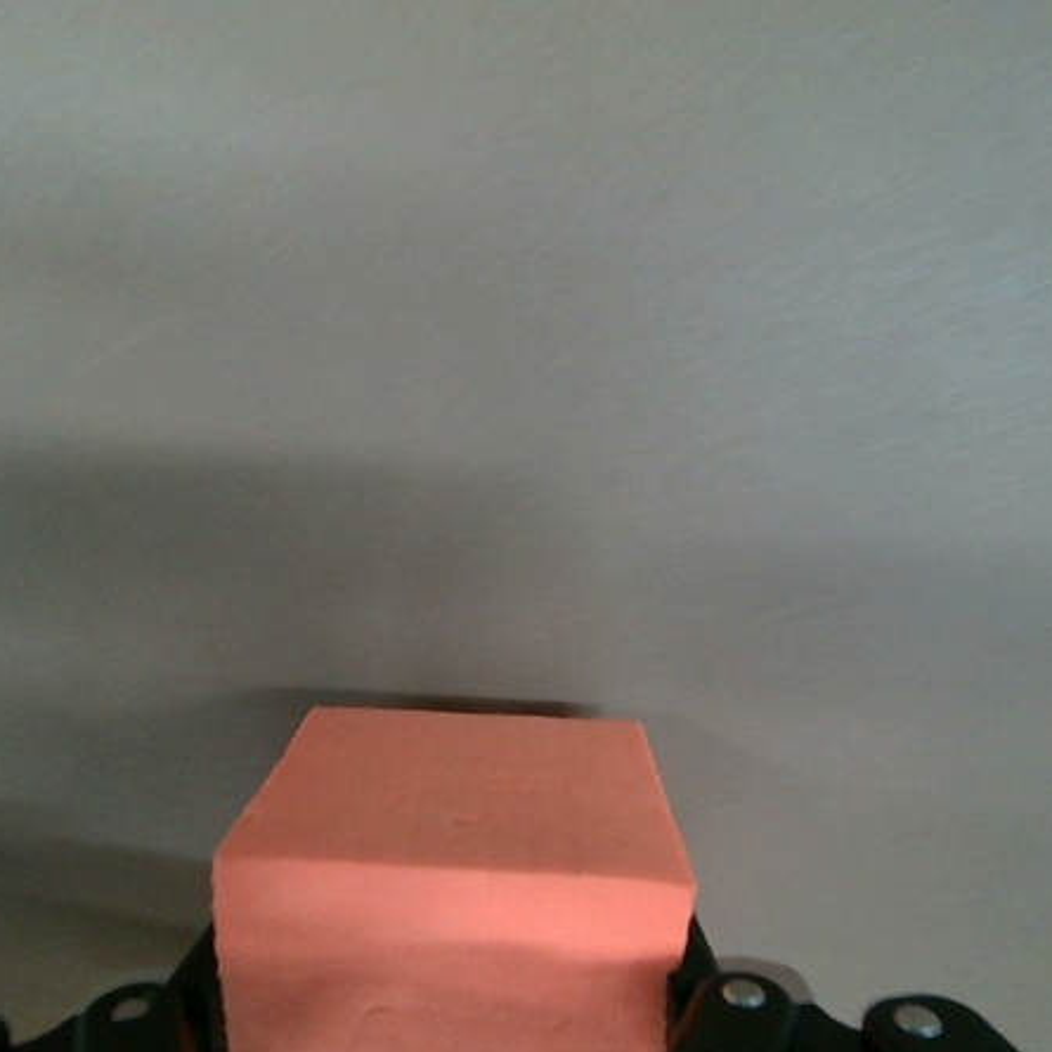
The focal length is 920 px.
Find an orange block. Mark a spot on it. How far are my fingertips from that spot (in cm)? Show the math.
Where the fingertips would meet: pixel (461, 904), depth ≈ 16.4 cm
Orange block: pixel (455, 892), depth ≈ 11.4 cm
Ahead = object depth - fingertip depth = 11.4 - 16.4 = -5.0 cm
Right of the fingertips ≈ 0.3 cm
Down from the fingertips ≈ -2.0 cm
Total distance = √(ahead² + right² + down²) = √((-5.0)² + 0.3² + (-2.0)²) = 5.4 cm
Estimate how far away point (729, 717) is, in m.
0.19
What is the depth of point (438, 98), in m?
0.17
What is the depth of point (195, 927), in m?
0.20
